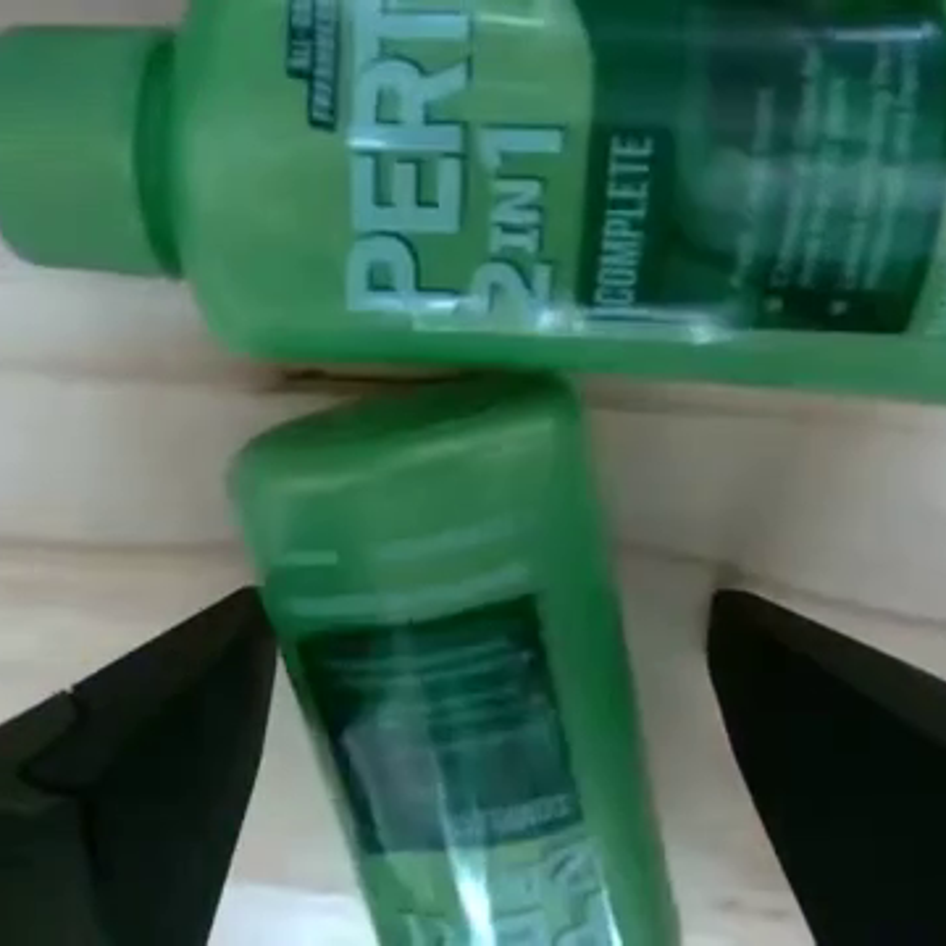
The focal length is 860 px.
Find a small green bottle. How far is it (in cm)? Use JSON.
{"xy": [461, 689], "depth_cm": 8.8}
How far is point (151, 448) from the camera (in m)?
0.11
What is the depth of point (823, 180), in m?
0.06
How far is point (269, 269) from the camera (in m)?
0.07
